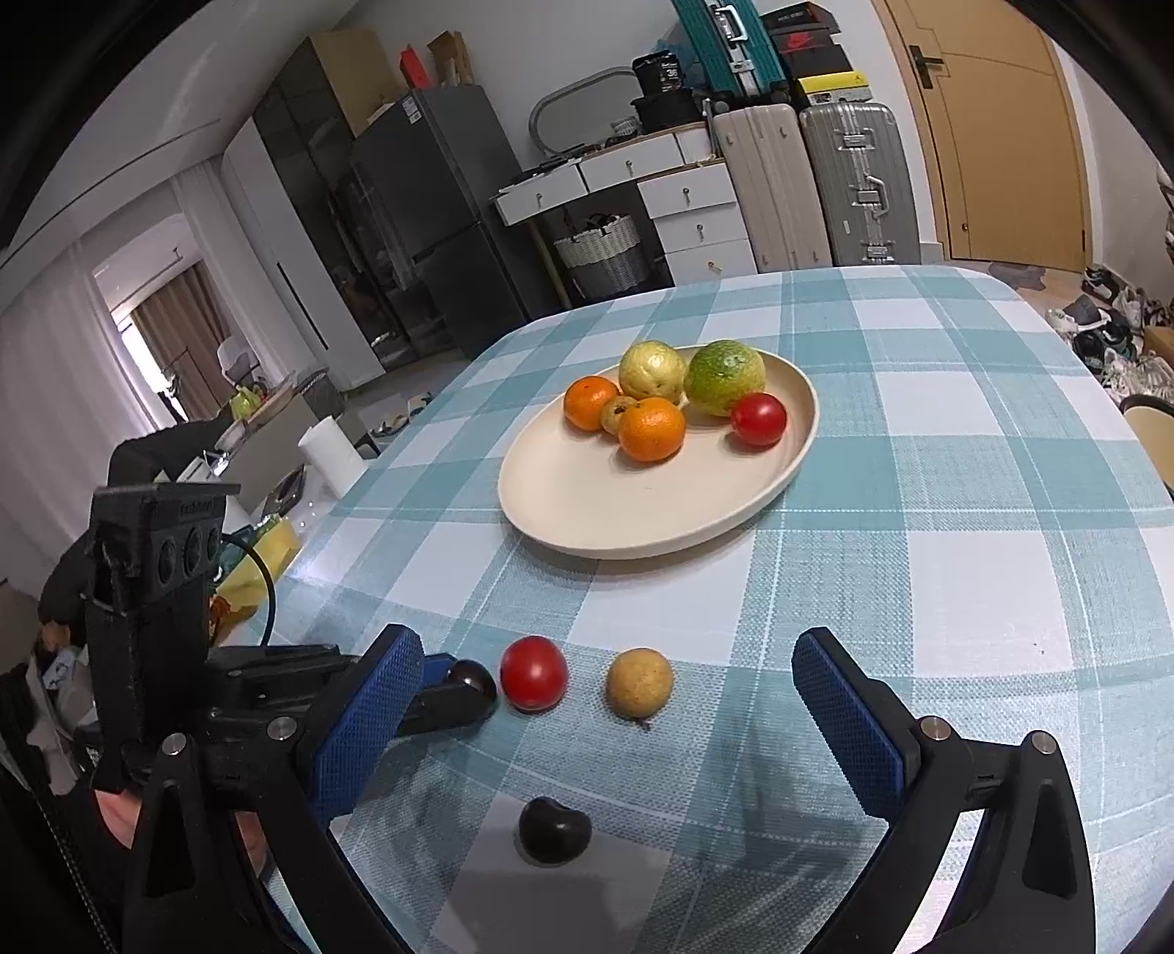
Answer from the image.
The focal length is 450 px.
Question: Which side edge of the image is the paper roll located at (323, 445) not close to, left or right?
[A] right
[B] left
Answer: A

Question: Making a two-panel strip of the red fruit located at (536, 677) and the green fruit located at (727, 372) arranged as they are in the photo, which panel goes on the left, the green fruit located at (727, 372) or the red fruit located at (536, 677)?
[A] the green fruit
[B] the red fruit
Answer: B

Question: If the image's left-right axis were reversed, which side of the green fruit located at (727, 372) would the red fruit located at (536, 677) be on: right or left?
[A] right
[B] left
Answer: A

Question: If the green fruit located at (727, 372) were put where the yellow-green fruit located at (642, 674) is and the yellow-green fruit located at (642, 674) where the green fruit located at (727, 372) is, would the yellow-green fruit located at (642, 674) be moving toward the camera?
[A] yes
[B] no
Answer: B

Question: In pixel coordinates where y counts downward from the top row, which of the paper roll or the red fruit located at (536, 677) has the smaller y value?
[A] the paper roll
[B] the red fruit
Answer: A

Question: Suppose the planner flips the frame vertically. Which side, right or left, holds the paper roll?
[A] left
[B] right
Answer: A

